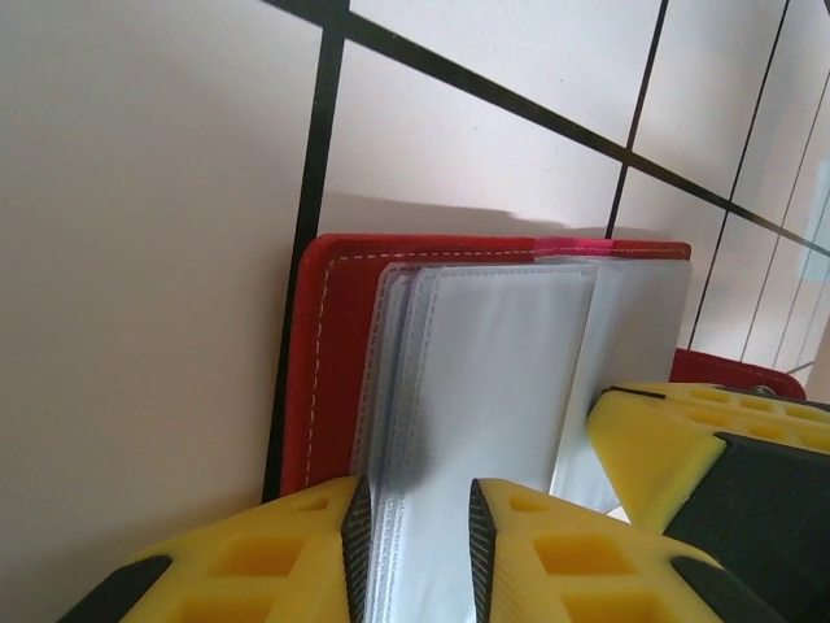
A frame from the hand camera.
<question>Estimate the vertical offset, in the gripper frame, from the end-effector axis to the red card holder at (341, 266). I need it in inches. Reply in plain English.</question>
<answer>Target offset 1.7 inches up.</answer>
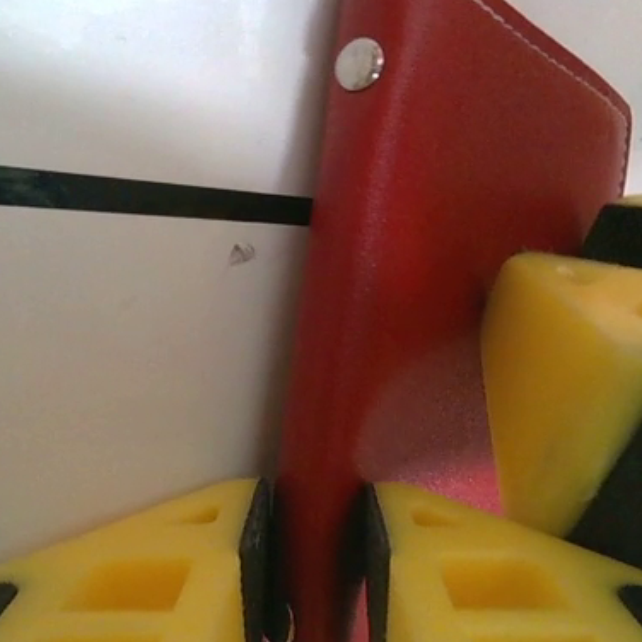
<question>Estimate the vertical offset, in the gripper frame, from the end-effector axis to the red stitched folding card holder at (482, 152). I need it in inches. Reply in plain English.</question>
<answer>Target offset 1.7 inches up.</answer>
